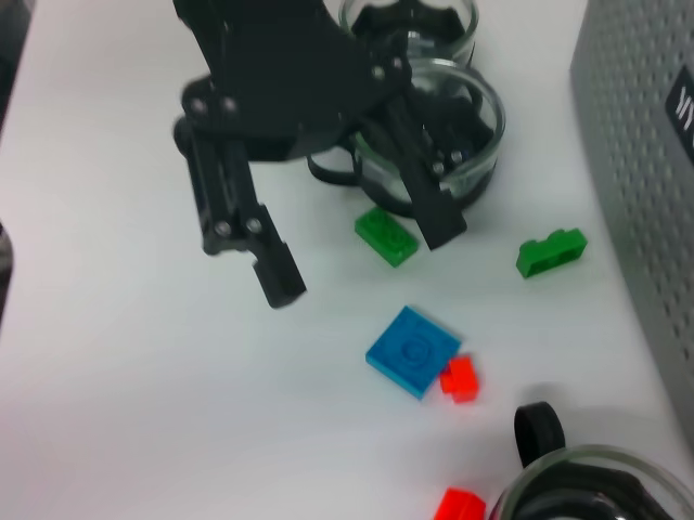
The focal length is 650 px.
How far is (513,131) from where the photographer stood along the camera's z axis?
1.228ft

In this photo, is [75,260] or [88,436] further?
[75,260]

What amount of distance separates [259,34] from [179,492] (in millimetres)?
186

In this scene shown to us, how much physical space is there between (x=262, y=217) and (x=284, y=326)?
11.9 centimetres

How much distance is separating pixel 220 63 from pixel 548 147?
21.7 cm

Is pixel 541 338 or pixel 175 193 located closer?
pixel 541 338

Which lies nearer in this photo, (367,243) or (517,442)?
(517,442)

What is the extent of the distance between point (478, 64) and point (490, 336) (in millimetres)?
182

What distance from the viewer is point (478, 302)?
1.048ft

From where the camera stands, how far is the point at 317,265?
0.33m

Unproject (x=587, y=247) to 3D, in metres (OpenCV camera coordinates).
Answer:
(0.118, -0.008, 0.333)

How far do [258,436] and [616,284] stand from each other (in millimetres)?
185

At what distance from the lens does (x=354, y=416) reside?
0.29 meters

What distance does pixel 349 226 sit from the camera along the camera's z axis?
0.34 m

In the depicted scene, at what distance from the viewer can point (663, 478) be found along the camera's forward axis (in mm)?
224

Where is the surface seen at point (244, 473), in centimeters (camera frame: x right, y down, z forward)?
(-4.6, 8.9, 28.0)

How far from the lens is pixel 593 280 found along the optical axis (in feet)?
1.06

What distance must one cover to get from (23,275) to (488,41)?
0.30 meters

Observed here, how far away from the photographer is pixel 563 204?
34.8 cm

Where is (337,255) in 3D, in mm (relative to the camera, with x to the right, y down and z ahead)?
(-8, -4, 336)

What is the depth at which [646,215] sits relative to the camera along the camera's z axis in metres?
0.28
